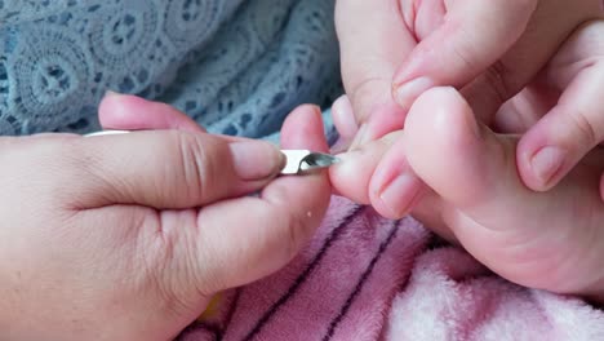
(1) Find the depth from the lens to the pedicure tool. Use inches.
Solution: approximately 19.6 inches
